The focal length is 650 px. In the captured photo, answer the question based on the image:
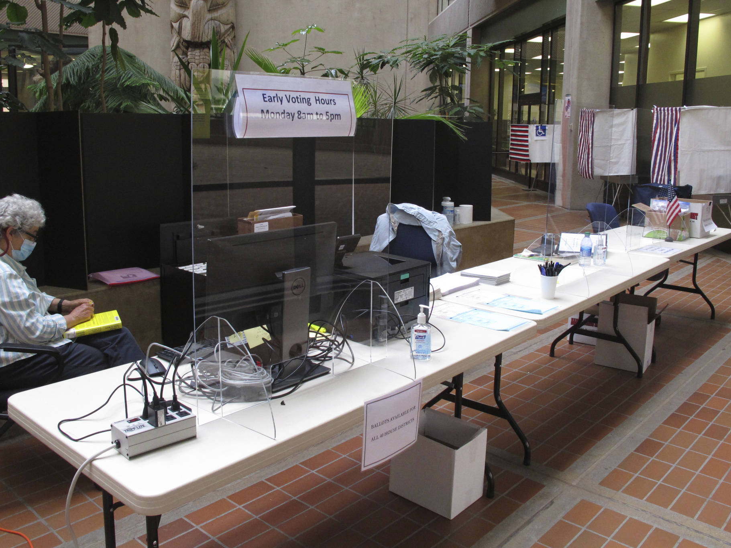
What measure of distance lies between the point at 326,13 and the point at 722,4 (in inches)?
273

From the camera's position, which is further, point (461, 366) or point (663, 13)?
point (663, 13)

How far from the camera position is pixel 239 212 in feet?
6.26

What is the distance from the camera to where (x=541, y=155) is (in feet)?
39.5

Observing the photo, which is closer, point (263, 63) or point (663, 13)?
point (263, 63)

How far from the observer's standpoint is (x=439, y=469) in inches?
102

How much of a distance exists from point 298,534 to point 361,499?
36cm

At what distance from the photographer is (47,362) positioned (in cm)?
274

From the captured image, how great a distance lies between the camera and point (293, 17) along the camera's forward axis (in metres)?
11.9

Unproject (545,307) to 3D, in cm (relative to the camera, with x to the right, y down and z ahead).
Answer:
(83, 16, 297)

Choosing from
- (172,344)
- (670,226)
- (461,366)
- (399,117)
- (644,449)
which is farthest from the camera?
(399,117)

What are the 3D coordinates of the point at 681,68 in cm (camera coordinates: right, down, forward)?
(415, -270, 853)

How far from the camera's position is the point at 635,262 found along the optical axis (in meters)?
3.99

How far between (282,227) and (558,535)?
1.61 m

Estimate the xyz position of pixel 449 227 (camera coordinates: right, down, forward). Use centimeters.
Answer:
(56, -31, 429)

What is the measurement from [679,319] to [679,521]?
3.14 metres

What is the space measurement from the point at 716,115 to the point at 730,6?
188 centimetres

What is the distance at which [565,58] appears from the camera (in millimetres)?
10981

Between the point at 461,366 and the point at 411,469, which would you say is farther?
the point at 411,469

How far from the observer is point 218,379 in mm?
1945

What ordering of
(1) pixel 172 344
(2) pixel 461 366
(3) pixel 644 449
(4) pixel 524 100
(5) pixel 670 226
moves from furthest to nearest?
(4) pixel 524 100 → (5) pixel 670 226 → (1) pixel 172 344 → (3) pixel 644 449 → (2) pixel 461 366

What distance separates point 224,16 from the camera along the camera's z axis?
10697 mm

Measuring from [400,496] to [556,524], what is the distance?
2.11 feet
